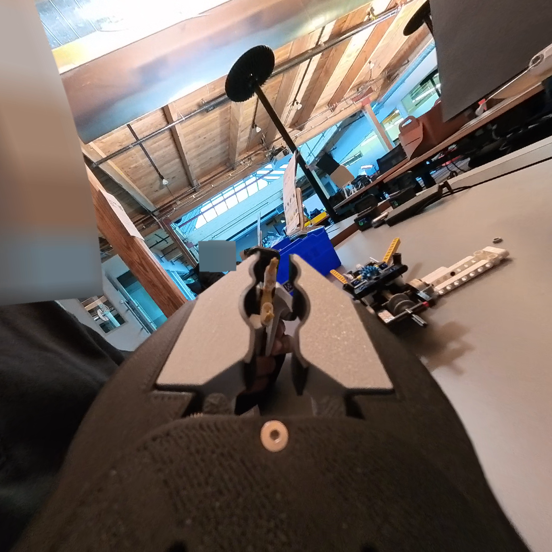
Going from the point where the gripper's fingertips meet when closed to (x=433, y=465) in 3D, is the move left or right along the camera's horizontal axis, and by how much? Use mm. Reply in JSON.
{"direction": "right", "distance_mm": 31}

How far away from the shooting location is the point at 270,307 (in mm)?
157

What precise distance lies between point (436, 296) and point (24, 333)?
0.43 meters

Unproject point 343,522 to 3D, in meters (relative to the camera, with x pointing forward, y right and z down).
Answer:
(0.039, 0.011, 0.042)

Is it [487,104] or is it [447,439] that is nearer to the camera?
[447,439]

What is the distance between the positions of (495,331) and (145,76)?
2.89 m

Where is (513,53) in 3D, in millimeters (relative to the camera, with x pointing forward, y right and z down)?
(310, 318, -298)

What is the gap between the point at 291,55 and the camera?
3.80 metres

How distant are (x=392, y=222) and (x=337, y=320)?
24.11 inches

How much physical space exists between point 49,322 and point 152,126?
4436mm

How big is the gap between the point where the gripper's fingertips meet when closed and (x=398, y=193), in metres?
0.69

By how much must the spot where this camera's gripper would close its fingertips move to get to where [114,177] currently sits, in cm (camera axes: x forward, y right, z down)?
(355.4, -258.4, -156.6)

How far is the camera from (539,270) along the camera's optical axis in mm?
186

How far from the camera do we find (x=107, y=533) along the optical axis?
0.124ft

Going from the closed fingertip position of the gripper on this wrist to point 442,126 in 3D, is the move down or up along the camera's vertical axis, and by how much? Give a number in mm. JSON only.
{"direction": "up", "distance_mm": 1190}

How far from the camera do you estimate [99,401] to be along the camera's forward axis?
0.198 ft

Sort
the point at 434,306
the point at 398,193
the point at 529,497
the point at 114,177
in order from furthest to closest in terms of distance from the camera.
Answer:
the point at 114,177 → the point at 398,193 → the point at 434,306 → the point at 529,497

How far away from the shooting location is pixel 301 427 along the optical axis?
2.02 inches

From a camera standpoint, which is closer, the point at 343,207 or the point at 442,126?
the point at 442,126

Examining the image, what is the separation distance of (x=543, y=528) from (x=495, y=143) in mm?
2118

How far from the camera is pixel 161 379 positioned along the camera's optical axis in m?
0.07

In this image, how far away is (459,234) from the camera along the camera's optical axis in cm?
32.9

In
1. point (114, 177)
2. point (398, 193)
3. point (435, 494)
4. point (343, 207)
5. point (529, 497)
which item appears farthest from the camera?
point (114, 177)

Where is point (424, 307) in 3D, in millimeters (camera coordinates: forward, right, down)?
(184, 118, 25)

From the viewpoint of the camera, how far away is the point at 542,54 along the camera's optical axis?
275 millimetres

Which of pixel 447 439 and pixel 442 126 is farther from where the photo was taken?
pixel 442 126

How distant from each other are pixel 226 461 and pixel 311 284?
0.07 m
